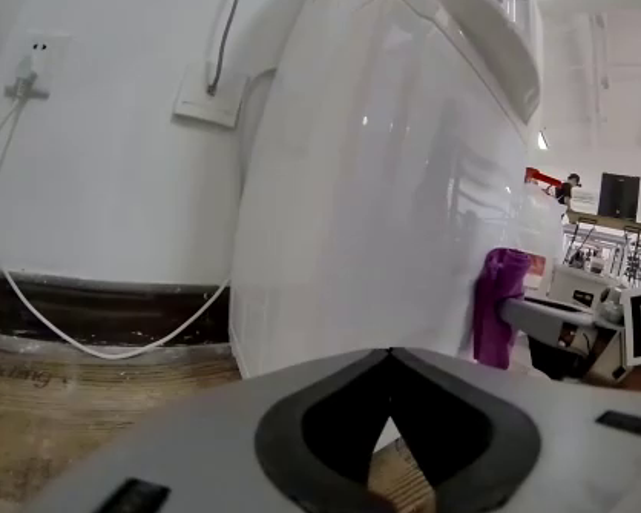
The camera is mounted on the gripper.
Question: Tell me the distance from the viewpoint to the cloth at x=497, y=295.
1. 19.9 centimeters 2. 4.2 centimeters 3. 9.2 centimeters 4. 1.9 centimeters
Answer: 1

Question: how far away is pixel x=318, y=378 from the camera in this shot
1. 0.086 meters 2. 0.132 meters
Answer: 1

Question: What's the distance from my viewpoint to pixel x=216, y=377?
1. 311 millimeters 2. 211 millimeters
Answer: 1

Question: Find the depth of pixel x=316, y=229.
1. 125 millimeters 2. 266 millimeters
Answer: 1

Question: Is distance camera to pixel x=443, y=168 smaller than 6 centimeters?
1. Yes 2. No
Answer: 2

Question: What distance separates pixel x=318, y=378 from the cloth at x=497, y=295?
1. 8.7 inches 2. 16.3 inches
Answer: 1

